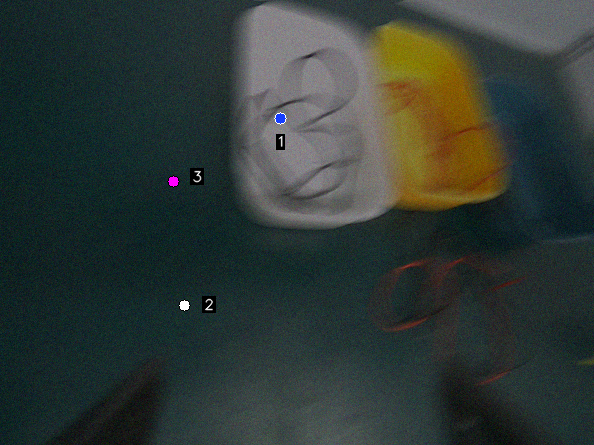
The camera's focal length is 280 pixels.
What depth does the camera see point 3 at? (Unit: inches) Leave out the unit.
11.3
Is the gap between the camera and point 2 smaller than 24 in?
Yes.
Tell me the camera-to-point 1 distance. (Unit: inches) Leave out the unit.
13.7
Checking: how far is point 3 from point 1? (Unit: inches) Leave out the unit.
5.8
